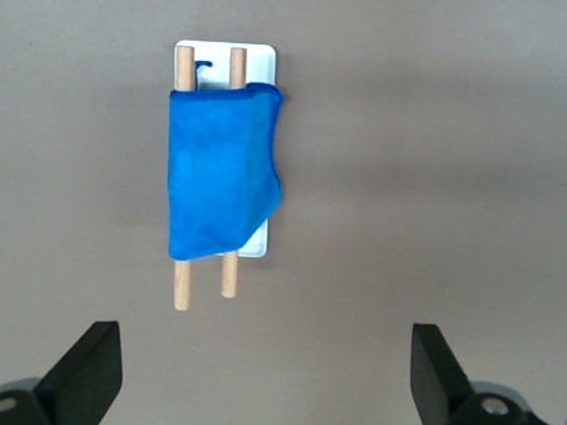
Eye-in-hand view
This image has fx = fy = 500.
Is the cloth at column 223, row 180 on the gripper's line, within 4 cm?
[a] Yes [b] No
[b]

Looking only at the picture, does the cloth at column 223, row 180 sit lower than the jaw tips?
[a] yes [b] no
[b]

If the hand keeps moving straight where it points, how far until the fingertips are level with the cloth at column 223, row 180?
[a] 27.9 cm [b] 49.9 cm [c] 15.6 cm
[a]

